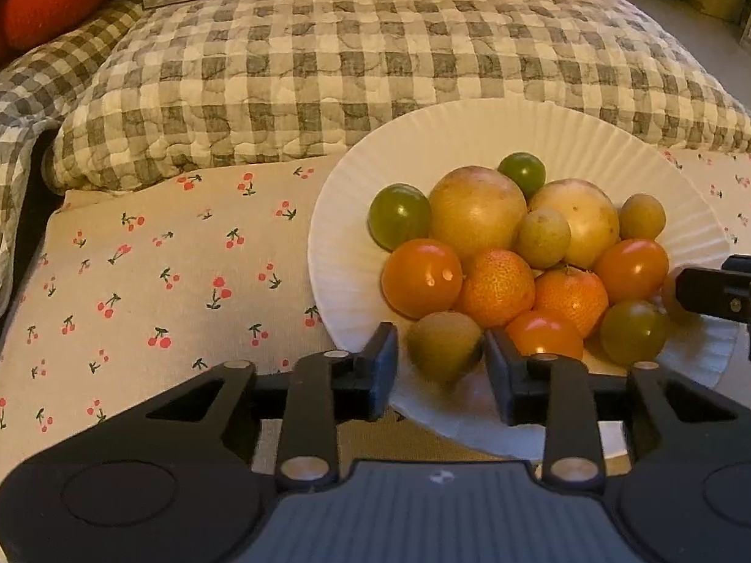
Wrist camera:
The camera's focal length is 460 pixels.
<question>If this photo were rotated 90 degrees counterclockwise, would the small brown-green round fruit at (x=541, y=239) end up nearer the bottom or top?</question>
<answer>top</answer>
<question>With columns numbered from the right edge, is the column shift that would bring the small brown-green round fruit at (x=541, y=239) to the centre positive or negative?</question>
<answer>positive</answer>
